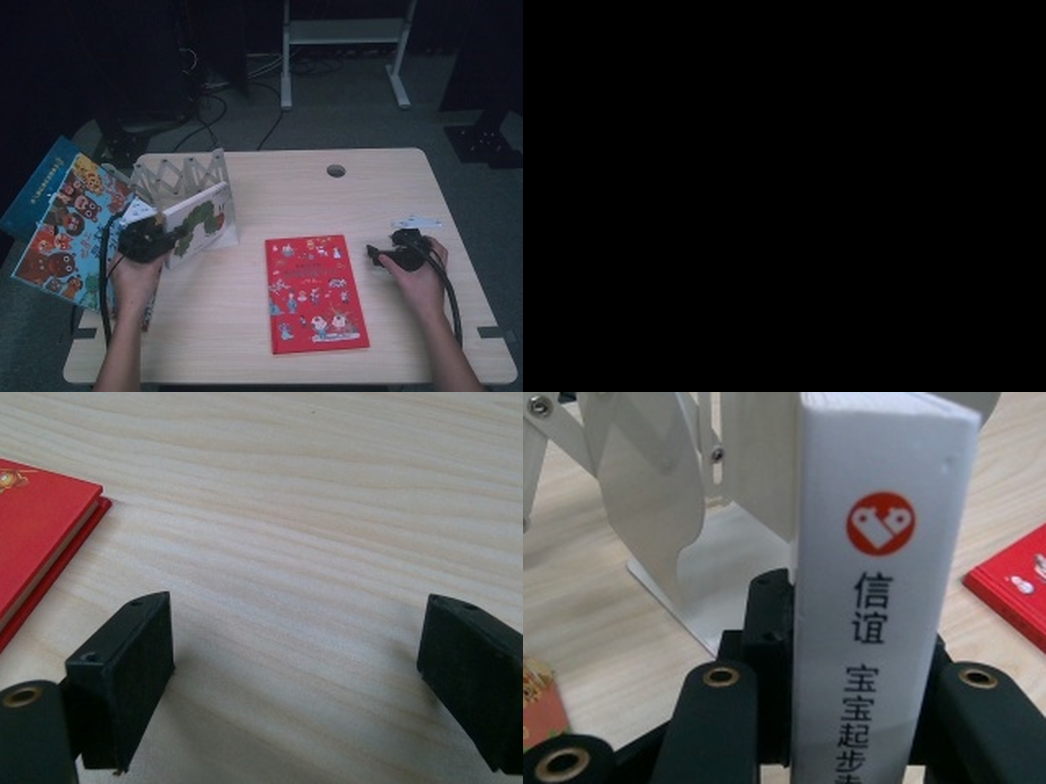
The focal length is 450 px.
In this image, pixel (950, 638) is behind pixel (835, 735) by roughly 0.177 m.
The distance separating pixel (835, 735) and the rack at (603, 462) is roughly 0.165 m.
The Euclidean distance from pixel (979, 528) to pixel (950, 638) measures 0.104 m.
